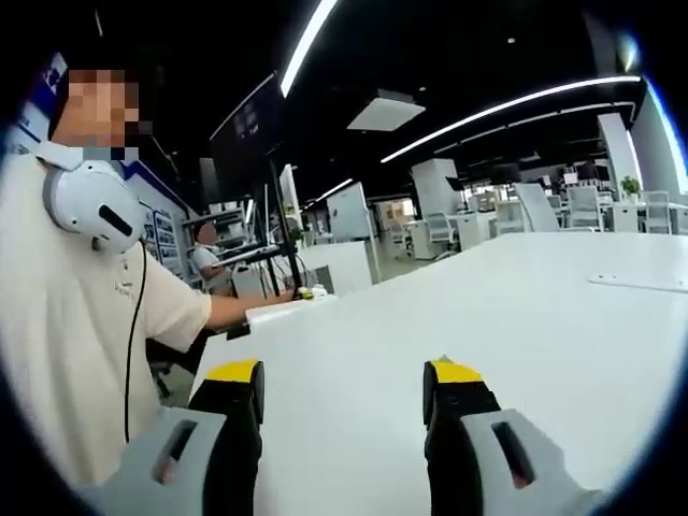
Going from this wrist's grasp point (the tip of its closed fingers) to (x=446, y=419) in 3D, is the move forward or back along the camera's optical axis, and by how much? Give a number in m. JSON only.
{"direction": "back", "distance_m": 0.062}

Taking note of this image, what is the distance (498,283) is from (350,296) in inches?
12.36

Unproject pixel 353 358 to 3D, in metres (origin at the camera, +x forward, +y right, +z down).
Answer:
(0.251, 0.012, 0.115)

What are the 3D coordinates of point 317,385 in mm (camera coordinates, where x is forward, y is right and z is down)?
(211, -27, 130)

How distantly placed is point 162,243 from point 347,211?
2.835 meters

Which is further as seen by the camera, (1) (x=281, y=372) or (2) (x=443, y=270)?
(2) (x=443, y=270)

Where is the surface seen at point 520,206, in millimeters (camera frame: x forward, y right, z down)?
(2324, 2421, -739)

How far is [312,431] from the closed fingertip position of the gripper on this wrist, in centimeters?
9.3

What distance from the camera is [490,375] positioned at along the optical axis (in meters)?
0.155

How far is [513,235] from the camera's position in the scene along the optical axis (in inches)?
29.29

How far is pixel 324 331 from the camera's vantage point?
34.4 centimetres

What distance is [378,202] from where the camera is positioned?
5352mm

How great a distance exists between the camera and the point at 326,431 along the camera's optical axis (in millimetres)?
144

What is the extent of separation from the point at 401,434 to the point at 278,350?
8.67 inches

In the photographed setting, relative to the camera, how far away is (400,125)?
3.217 m

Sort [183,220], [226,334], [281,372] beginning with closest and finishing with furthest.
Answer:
1. [281,372]
2. [226,334]
3. [183,220]

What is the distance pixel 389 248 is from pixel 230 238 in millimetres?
3627

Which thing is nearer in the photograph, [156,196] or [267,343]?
[267,343]

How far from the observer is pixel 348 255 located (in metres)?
2.015

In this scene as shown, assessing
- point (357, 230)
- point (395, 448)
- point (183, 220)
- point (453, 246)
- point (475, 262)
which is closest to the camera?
point (395, 448)

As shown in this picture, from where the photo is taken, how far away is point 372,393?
7.18 inches

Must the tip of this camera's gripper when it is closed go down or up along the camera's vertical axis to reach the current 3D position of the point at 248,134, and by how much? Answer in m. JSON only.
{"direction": "up", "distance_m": 0.608}

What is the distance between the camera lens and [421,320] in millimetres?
307

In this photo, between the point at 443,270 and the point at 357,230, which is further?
the point at 357,230

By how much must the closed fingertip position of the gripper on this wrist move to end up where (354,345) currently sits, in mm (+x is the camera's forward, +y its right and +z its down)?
(154, 3, 55)

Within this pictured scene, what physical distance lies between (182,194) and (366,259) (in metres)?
4.665

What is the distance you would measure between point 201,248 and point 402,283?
7.150ft
